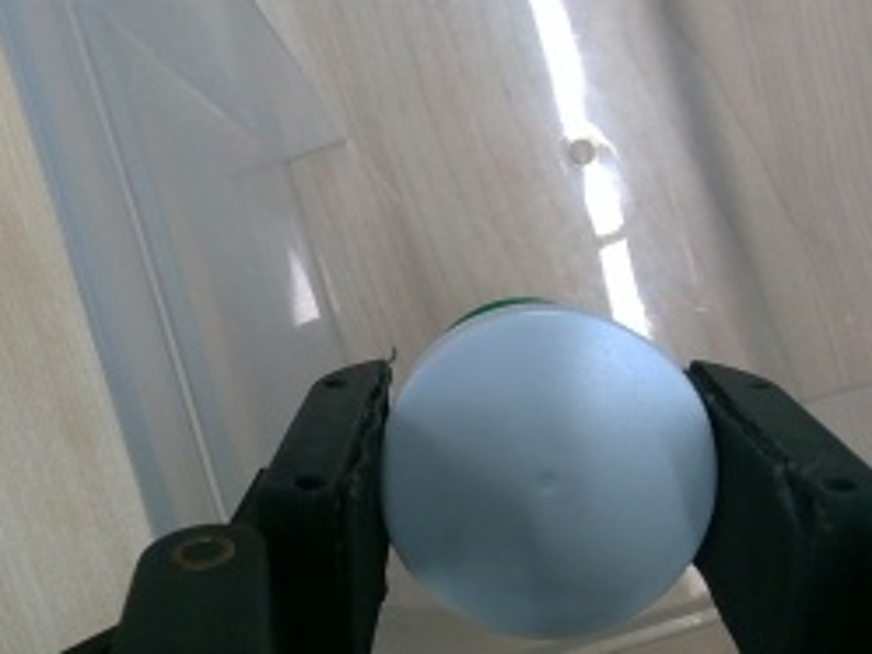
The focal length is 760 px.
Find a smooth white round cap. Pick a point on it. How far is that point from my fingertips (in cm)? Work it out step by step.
Where the fingertips would meet: at (531, 418), depth ≈ 11.2 cm
Smooth white round cap: at (548, 491), depth ≈ 8.6 cm
Ahead = object depth − fingertip depth = 8.6 − 11.2 = -2.6 cm
Right of the fingertips ≈ 0.0 cm
Down from the fingertips ≈ 0.7 cm
Total distance = √(ahead² + right² + down²) = √((-2.6)² + 0.0² + 0.7²) = 2.7 cm
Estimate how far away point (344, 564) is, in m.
0.074
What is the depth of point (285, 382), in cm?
18.4
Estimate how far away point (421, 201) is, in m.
0.181
